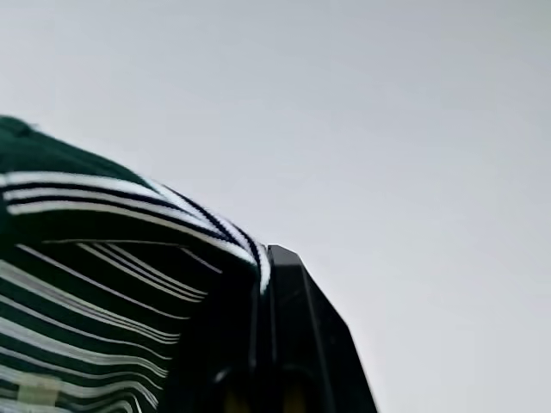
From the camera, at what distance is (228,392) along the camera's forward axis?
6.1 centimetres
